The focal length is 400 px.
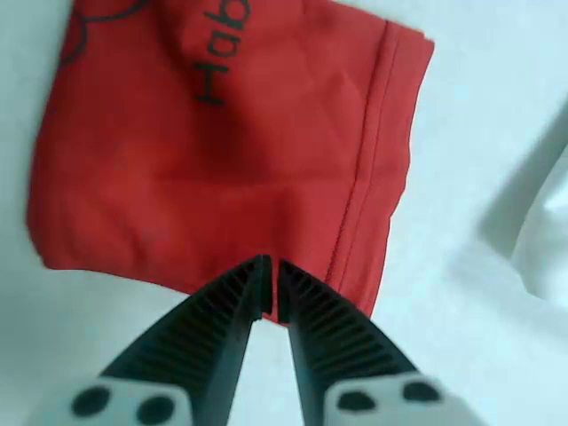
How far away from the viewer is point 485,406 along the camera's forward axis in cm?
21.7

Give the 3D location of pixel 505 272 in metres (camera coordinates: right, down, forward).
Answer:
(0.107, 0.030, 0.203)

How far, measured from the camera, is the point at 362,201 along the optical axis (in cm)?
19.0

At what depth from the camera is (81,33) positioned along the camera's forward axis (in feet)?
0.569

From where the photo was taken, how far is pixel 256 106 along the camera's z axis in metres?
0.174

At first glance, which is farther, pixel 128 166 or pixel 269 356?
pixel 269 356

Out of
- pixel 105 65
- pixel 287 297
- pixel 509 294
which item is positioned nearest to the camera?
pixel 287 297

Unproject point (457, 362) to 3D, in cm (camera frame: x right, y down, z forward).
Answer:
(8.6, 7.8, 21.1)

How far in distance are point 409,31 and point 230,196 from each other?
4.31 inches

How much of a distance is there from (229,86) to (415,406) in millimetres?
143

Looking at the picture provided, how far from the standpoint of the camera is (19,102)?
0.183 metres

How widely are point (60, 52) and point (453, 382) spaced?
0.251 metres

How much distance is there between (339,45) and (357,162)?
5.3 centimetres

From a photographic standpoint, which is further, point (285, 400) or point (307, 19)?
point (285, 400)

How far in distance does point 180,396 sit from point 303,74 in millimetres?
144

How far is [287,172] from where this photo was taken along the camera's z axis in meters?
0.179

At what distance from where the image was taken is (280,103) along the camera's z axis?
0.580 feet

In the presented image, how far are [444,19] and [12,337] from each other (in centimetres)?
26.0

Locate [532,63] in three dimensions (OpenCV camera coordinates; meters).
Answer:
(0.111, -0.069, 0.185)

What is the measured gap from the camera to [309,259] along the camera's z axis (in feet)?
0.617

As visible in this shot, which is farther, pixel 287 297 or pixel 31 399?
pixel 31 399

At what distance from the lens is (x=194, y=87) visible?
176mm

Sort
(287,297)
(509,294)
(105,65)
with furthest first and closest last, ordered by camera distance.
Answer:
(509,294)
(105,65)
(287,297)
